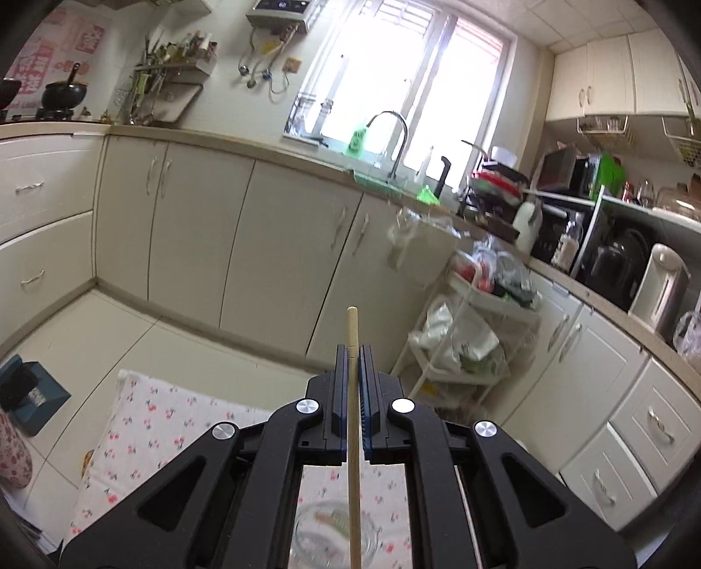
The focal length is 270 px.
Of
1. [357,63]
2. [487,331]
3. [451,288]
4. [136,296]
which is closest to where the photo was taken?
[487,331]

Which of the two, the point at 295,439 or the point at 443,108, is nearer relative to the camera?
the point at 295,439

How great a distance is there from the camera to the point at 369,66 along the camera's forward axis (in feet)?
3.91

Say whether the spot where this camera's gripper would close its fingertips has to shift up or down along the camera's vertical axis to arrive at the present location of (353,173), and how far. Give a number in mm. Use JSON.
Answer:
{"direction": "up", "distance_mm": 384}

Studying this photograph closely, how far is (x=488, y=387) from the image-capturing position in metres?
0.92

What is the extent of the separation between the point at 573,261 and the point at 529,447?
2.519 feet

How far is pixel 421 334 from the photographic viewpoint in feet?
2.76

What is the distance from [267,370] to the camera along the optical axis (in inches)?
39.99

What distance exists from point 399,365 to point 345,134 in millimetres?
1215

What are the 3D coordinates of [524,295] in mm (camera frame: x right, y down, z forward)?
(574, 35, 752)

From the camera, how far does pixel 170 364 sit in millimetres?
816

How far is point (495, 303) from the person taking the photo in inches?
27.96

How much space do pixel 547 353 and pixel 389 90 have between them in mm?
1537

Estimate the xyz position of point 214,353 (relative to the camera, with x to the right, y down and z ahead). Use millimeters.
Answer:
(-542, 279, 973)

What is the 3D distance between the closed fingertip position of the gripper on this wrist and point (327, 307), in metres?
0.86

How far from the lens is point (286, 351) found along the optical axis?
106.4cm

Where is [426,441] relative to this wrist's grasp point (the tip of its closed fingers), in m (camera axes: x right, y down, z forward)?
(0.020, 0.006, -0.071)

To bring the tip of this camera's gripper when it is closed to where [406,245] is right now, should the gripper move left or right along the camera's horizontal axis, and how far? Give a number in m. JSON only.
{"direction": "right", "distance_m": 0.171}

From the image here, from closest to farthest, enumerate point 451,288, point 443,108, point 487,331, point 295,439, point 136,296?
point 295,439, point 487,331, point 451,288, point 136,296, point 443,108

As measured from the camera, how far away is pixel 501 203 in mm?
1070

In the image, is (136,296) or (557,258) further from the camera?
(136,296)

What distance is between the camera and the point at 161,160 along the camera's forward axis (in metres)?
0.73

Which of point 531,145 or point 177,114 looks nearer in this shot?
point 177,114

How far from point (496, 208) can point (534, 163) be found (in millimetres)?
674

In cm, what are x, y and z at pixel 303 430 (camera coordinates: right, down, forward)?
(-1.3, 4.2, 6.9)

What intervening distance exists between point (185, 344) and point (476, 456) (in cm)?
114.3

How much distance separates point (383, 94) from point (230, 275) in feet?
4.20
